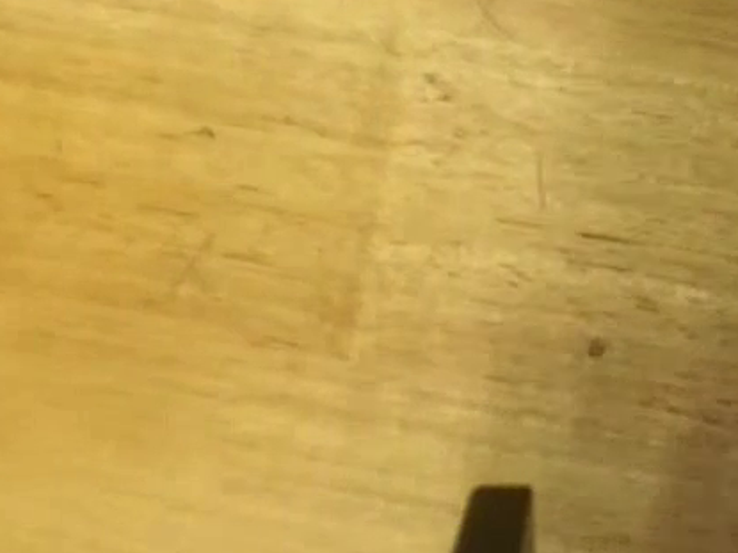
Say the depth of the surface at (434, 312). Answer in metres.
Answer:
0.286m
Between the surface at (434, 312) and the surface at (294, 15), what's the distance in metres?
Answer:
0.076m
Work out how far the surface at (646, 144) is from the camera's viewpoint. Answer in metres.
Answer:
0.281m
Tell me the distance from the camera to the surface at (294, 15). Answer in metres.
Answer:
0.307m
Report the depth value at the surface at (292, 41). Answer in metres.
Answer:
0.306m
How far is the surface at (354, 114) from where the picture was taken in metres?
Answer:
0.299m
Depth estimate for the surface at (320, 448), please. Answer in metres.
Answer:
0.287m
